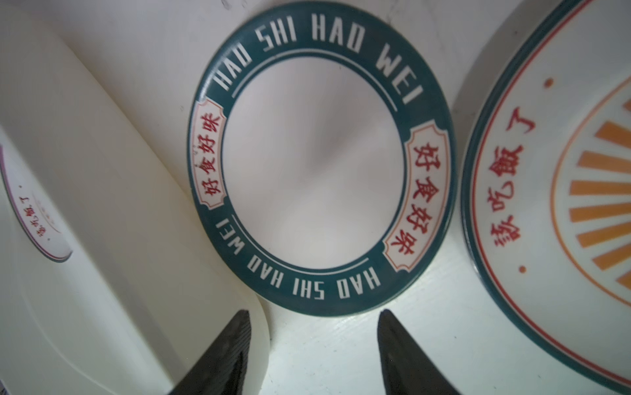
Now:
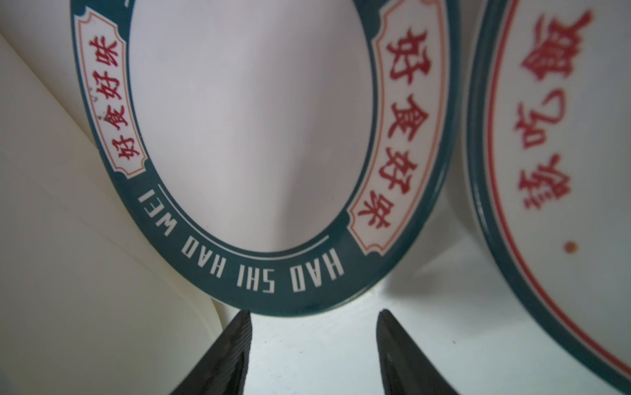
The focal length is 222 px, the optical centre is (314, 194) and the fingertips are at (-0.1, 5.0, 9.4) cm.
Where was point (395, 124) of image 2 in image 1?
[418, 191]
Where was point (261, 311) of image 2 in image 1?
[313, 313]
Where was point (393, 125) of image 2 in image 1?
[416, 191]
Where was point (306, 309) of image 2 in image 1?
[350, 311]
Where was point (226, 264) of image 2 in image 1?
[283, 277]
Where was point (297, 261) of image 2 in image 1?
[343, 275]
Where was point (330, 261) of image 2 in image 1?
[369, 276]
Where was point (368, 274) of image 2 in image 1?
[399, 284]
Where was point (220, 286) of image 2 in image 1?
[278, 294]
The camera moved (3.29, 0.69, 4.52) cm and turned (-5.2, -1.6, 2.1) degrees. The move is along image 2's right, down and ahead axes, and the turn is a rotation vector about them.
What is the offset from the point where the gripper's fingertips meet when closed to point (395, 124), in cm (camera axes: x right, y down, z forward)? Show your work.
In image 1: (418, 191)
Lens distortion: small, but non-square pixels can throw off triangulation
Depth ≈ 7.4 cm
Right of the camera = (x − centre x) × depth / focal length = (395 − 314) × 7.4 / 222 = 2.7 cm
Down from the camera = (y − centre y) × depth / focal length = (124 − 194) × 7.4 / 222 = -2.3 cm
From the fingertips = (right, down, depth) − fingertips = (2.7, -2.3, 7.4) − (-0.1, 5.0, 9.4) = (2.8, -7.3, -2.0) cm
Would closing now pinch that exact spot? no
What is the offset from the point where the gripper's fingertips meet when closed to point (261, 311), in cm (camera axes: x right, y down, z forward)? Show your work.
In image 1: (313, 313)
Lens distortion: small
Without the rotation = (313, 313) rotated by (5.2, 1.6, -2.1) degrees = (323, 288)
Disparity in x = 323 − 261 = 62 px
Pixels from centre = 323 − 314 = 9 px
Depth = (focal length × move right − pixels from centre × move ahead) / disparity = (222 × 3.29 − 9 × 4.52) / 62 = (730.38 − 40.68) / 62 = 689.7 / 62 = 11.1 cm
Right of the camera ≈ -2.7 cm
Down from the camera ≈ 5.5 cm
From the fingertips = (right, down, depth) − fingertips = (-2.7, 5.5, 11.1) − (-0.1, 5.0, 9.4) = (-2.6, 0.5, 1.7) cm
Would closing now pinch that exact spot? maybe
